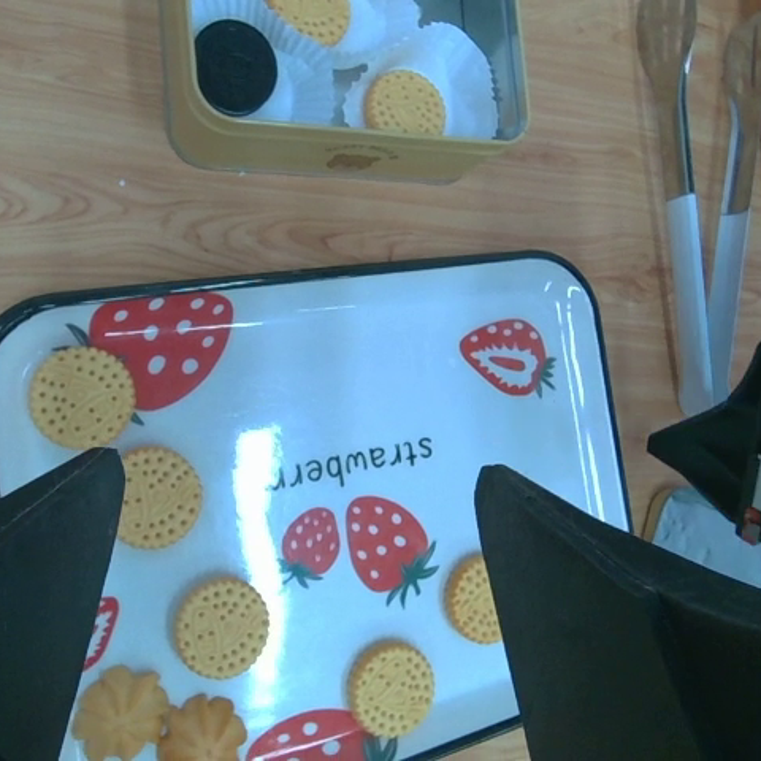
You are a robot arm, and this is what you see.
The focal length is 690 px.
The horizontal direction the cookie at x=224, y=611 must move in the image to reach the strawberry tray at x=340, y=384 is right.
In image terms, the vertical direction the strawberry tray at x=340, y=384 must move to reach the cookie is down.
